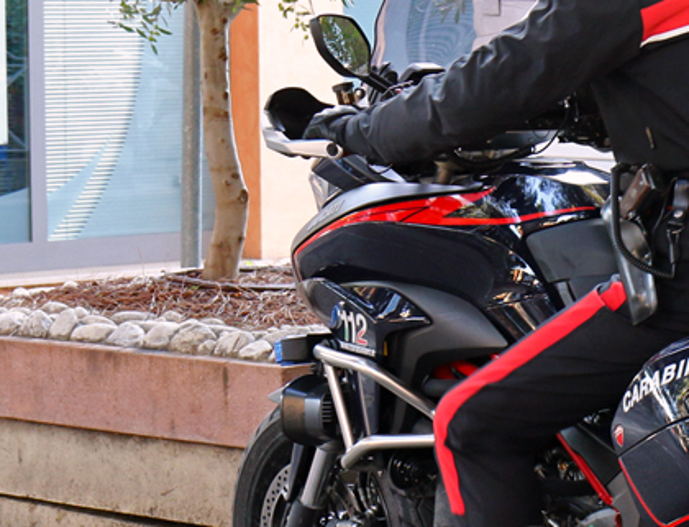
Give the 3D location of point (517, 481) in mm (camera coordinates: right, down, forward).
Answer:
(332, 421, 3797)

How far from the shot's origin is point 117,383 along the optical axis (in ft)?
18.9

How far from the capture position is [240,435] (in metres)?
5.50

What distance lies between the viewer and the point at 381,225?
4.16 m

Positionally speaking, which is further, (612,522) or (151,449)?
(151,449)

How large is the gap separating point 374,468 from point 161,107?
8999 millimetres

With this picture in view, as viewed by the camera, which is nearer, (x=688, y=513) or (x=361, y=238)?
(x=688, y=513)

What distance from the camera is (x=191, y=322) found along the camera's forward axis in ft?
19.6

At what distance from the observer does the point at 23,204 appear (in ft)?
41.2

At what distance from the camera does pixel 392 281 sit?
417 centimetres

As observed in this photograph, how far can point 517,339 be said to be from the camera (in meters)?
3.97

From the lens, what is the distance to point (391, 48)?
4.38 metres

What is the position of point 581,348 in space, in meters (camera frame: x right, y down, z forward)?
(0.44, 0.16, 3.62)

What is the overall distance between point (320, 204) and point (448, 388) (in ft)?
2.20

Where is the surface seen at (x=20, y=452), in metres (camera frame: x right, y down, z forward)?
(-0.97, 0.57, 6.08)

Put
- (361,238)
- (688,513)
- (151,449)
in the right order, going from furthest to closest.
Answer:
(151,449)
(361,238)
(688,513)

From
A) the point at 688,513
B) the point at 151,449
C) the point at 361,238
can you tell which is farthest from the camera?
the point at 151,449

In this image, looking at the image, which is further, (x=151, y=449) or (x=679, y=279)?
(x=151, y=449)

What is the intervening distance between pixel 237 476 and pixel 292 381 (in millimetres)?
781

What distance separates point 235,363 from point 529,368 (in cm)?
197

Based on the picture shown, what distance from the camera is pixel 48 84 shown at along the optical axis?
1259 cm

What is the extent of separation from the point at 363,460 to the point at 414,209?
23.3 inches

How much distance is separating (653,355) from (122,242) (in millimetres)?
9607
